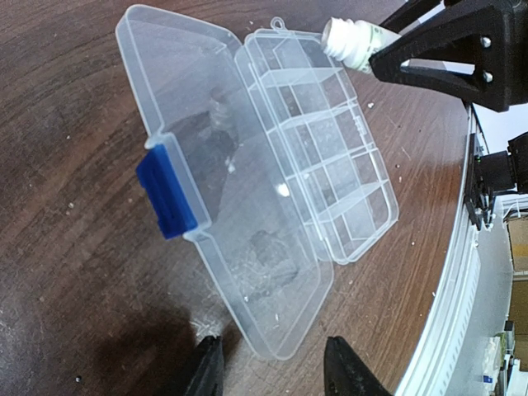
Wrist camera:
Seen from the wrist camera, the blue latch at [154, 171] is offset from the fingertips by 0.033 meters left.
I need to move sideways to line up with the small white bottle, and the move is 0.040 meters right.
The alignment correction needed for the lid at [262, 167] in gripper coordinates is 0.005 meters left and 0.051 meters up.
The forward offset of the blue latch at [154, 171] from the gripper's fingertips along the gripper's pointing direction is 0.005 meters.
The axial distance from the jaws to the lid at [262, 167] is 0.059 meters.
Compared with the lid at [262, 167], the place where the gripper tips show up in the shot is lower.
